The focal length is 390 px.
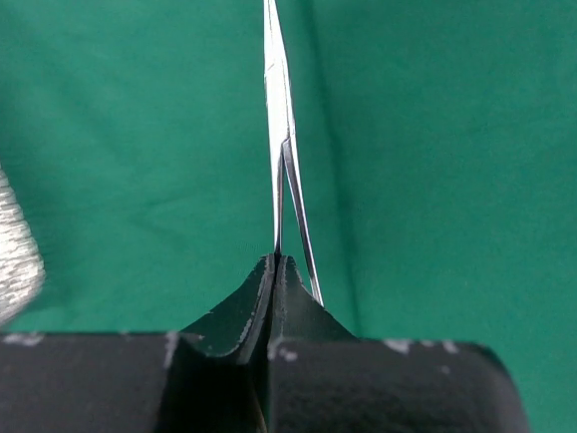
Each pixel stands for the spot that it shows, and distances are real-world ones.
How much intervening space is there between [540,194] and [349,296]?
123mm

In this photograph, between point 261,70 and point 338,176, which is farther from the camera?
point 338,176

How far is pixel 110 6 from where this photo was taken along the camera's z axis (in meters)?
0.182

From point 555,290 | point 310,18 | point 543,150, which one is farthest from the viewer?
point 555,290

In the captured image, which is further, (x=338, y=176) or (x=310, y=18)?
(x=338, y=176)

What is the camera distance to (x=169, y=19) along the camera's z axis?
18.3 centimetres

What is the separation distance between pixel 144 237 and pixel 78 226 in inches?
1.49

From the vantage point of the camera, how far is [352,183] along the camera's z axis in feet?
0.699

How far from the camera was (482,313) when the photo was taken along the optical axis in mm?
245

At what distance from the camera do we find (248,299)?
9.7cm

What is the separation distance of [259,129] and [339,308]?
4.74 inches

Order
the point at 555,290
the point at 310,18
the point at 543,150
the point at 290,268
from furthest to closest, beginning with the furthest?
the point at 555,290, the point at 543,150, the point at 310,18, the point at 290,268

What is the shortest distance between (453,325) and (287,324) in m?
0.205

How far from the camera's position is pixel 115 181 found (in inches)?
8.48

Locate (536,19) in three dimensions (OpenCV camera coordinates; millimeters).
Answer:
(116, -92, 180)

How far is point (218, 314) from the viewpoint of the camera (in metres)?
0.088

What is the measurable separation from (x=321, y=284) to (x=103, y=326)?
0.145 m

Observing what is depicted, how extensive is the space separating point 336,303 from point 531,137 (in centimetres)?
14.3

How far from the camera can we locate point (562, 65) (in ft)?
0.615

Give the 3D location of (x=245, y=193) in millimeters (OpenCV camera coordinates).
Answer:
(-23, -13, 216)

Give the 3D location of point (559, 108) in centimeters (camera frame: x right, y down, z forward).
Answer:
(13.8, -5.5, 19.6)

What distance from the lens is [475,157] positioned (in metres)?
0.206

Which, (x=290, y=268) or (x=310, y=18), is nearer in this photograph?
(x=290, y=268)
